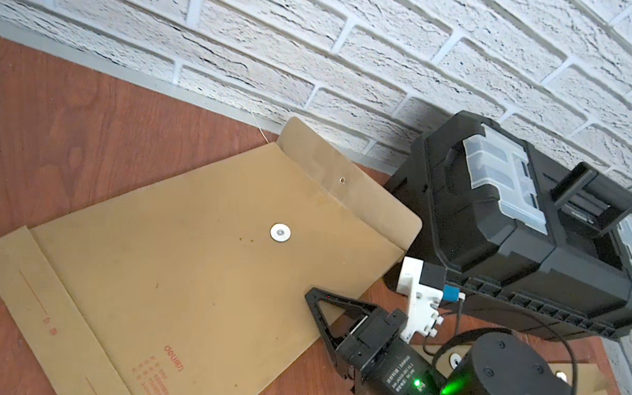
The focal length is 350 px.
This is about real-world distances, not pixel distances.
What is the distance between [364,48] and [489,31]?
0.160m

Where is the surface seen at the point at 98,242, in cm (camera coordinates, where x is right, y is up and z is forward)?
(-21.7, -4.4, 34.8)

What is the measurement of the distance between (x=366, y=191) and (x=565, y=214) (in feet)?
0.855

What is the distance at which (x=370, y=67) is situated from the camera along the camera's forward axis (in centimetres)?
51.7

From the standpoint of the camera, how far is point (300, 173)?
0.519m

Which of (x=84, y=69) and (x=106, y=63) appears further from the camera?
(x=106, y=63)

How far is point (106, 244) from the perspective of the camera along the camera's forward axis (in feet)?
1.150

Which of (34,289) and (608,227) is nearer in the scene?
(34,289)

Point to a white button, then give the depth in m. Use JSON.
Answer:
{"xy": [280, 233], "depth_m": 0.446}

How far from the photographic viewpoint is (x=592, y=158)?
0.690 metres

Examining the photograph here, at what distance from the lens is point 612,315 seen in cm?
48.3

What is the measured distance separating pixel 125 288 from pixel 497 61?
0.543 meters

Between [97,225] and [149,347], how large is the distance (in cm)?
12.8

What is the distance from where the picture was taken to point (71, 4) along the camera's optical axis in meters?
0.435

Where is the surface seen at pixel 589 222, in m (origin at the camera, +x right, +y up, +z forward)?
(0.378, -0.036, 0.487)

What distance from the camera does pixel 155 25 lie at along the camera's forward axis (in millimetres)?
456

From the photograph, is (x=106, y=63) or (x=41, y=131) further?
(x=106, y=63)

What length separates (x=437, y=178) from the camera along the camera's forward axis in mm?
461
